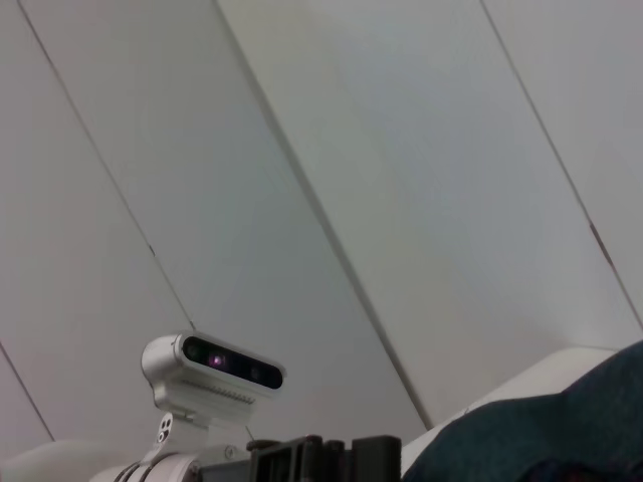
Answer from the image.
### In this photo, does pixel (325,175) lie less than 3 meters from the point the shot was taken from? Answer in JSON.
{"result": true}

### In this photo, does pixel (209,276) lie less than 3.2 meters from the point the shot was taken from? Answer in JSON.
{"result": true}

### In this photo, does pixel (231,154) lie less than 0.8 meters from the point the shot was taken from? Answer in JSON.
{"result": false}

### In this photo, does pixel (526,178) lie less than 0.3 meters from the point the shot was taken from? Answer in JSON.
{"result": false}

### In this photo, does pixel (312,312) lie less than 2 meters from the point the shot was taken from? Answer in JSON.
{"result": true}

### In this photo, does pixel (611,183) lie less than 0.2 meters from the point the shot was taken from? Answer in JSON.
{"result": false}

### Pixel (325,175) from pixel (231,154), distance? (Unit: meters) Answer in JSON.
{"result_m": 0.25}

### What's the as-the-crow-flies distance from pixel (209,276) to pixel (304,17)? (Unit: meters) Answer in JSON.
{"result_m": 0.63}

